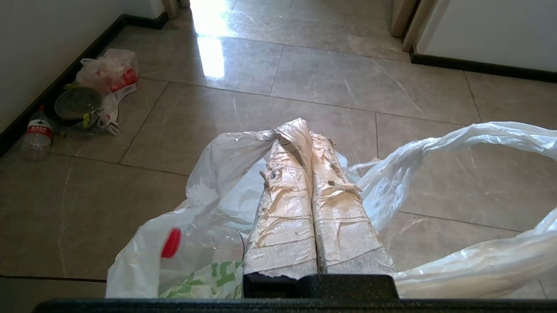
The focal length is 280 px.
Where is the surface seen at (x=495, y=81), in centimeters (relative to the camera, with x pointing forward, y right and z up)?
(122.9, 95.3, 33.8)

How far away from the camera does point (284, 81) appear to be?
45.22 inches

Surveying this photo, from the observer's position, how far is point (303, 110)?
105.4cm

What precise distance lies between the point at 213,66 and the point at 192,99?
210mm

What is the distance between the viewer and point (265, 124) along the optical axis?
1.01 metres

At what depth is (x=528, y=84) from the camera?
4.031 ft

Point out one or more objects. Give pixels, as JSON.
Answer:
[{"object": "white trash bag", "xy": [209, 186]}, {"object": "loop handle", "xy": [457, 143]}]

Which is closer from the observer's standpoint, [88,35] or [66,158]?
[66,158]

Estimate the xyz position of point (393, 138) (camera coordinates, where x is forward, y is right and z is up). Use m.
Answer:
(0.990, 0.401, 0.066)

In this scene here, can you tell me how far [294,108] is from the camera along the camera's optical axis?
105.5 cm

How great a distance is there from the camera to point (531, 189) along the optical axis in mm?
893

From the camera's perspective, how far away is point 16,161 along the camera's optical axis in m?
0.86

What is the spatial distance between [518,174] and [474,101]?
1.155ft

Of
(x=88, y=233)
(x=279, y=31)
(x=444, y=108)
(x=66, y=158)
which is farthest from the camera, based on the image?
(x=279, y=31)

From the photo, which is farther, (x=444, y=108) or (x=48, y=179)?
(x=444, y=108)

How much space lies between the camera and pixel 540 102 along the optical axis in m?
1.16

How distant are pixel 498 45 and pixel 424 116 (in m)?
0.48

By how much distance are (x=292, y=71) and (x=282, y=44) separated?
20.5 centimetres
